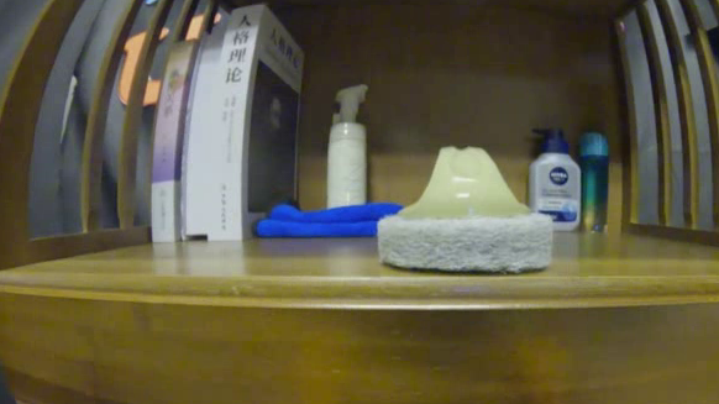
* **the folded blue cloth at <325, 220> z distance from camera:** 346 mm
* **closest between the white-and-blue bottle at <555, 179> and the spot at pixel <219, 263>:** The spot at pixel <219, 263>
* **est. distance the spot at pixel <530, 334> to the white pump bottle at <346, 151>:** 359 mm
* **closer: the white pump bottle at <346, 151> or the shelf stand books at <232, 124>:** The shelf stand books
